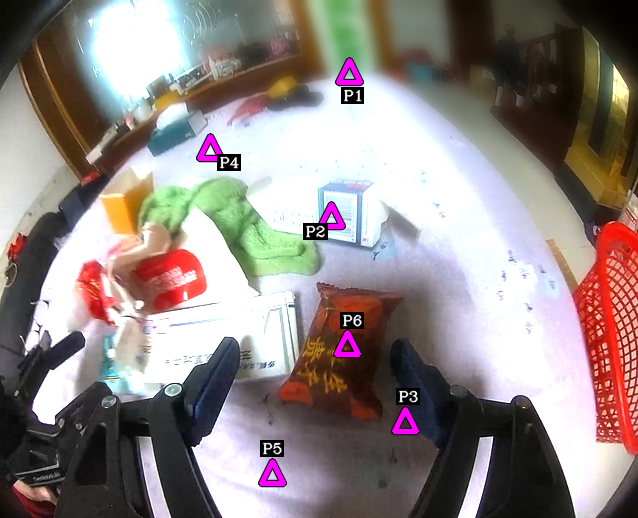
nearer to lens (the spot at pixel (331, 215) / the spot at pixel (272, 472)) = spot at pixel (272, 472)
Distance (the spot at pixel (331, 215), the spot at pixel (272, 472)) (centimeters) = 15.7
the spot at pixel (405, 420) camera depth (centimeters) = 10.0
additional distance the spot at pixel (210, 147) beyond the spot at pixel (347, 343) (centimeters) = 27.7
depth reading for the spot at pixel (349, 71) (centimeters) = 72.0
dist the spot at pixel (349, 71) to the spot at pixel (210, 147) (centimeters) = 74.8
